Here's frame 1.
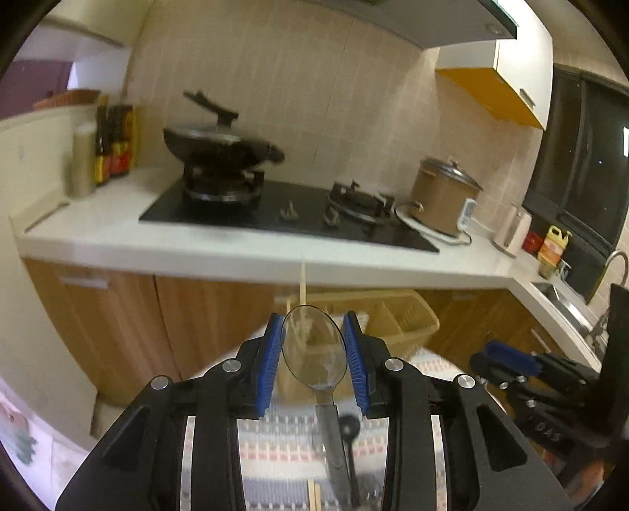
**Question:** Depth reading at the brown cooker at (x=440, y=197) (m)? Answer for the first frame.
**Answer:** Approx. 0.739 m.

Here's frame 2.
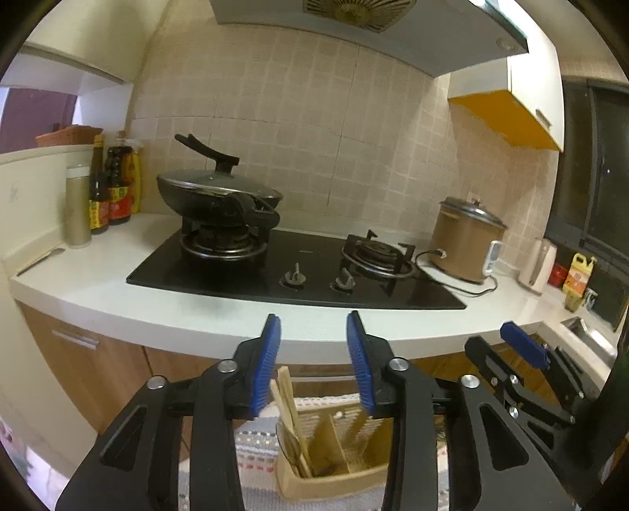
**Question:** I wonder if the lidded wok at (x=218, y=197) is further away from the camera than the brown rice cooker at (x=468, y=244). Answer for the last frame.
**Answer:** No.

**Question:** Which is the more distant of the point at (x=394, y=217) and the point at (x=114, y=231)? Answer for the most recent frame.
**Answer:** The point at (x=394, y=217).

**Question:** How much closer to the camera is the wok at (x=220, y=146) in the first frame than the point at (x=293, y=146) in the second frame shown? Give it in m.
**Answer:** 0.334 m.

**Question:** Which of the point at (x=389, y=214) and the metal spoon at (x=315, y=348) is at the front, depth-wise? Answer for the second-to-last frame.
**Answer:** The metal spoon at (x=315, y=348).

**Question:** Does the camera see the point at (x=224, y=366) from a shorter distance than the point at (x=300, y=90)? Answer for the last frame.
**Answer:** Yes.

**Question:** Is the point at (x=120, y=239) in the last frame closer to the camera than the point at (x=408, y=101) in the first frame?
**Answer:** Yes.

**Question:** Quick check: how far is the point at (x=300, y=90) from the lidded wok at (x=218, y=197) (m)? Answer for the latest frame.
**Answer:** Approx. 0.562 m.

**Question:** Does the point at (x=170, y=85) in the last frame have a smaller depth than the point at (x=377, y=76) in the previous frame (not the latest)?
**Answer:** Yes.

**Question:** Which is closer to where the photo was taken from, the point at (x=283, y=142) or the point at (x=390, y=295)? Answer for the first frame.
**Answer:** The point at (x=390, y=295).

